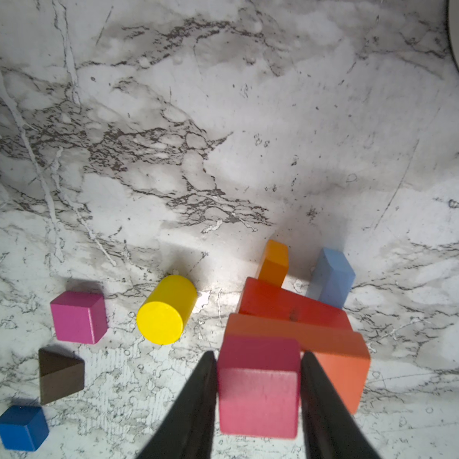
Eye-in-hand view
**Using column numbers that increase to the right, is the column of the pink-red cube at (78, 310) the bigger number compared with the orange brick at (274, 262)?**
No

**If the orange brick at (274, 262) slid into the pink-red cube at (78, 310), which way would the pink-red cube at (78, 310) get knocked from the camera's view, right or left?**
Left

